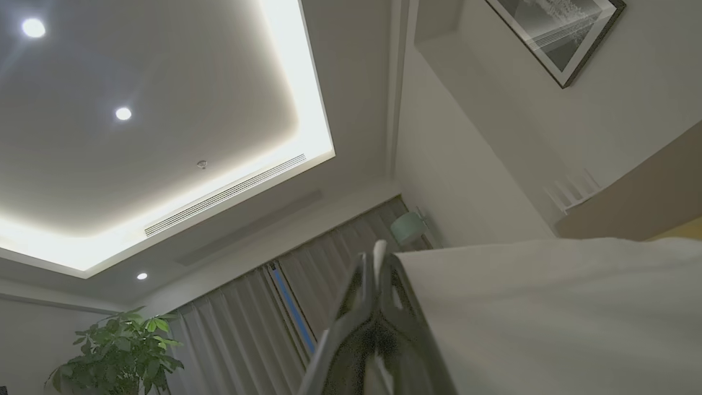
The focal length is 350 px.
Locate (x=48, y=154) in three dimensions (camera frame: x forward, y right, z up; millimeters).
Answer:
(1984, -1630, 233)

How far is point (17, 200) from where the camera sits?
6.886 feet

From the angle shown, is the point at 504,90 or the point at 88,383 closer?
the point at 504,90

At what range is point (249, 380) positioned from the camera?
3.072m

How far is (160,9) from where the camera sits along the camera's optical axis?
1.703 m

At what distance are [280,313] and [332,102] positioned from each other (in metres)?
1.990

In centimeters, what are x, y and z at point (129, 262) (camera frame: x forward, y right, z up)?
(289.5, -178.9, -52.7)

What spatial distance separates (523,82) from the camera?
1755mm

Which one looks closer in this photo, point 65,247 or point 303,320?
point 65,247

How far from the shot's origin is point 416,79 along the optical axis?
2233 mm

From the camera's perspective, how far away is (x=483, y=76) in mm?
1958

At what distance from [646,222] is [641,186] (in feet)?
0.432

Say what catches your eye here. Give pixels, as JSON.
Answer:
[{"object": "white panel", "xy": [599, 351]}]

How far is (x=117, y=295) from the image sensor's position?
10.458 ft

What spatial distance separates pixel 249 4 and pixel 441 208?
6.023 ft

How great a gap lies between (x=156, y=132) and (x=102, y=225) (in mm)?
946

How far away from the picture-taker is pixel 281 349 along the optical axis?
10.401 ft

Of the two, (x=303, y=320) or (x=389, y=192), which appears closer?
(x=303, y=320)
